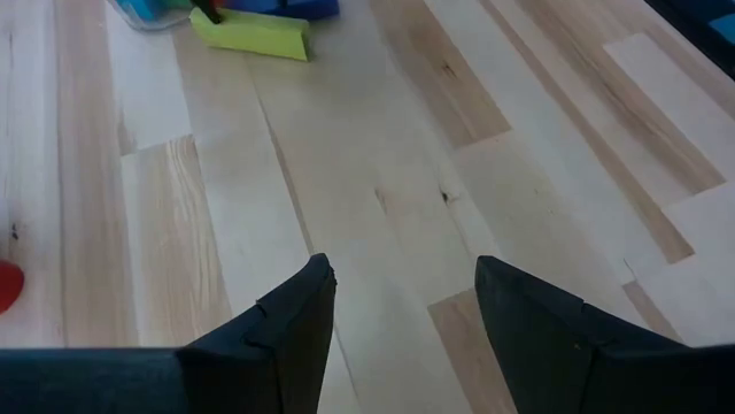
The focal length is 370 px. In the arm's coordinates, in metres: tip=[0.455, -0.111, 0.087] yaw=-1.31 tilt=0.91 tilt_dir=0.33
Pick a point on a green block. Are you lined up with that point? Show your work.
Green block: pixel (269, 35)
Going straight down, the gripper lands at: (406, 334)
Offset right in the image ≈ -0.078 m
Offset up in the image ≈ 0.174 m
Image right, in the arm's axes = (cos(yaw), sin(yaw)) = (cos(-1.31), sin(-1.31)) = (0.258, -0.966)
Image up, in the arm's axes = (-sin(yaw), cos(yaw)) = (0.966, 0.258)
Move = offset right * image right + offset up * image up = -0.078 * (0.258, -0.966) + 0.174 * (0.966, 0.258) = (0.148, 0.120) m
New position = tip + move = (0.455, -0.111) + (0.148, 0.120) = (0.603, 0.009) m
Length of the move = sqrt(0.148^2 + 0.120^2) = 0.191 m
Lined up (within 0.02 m)? 0.191 >= 0.02, so no
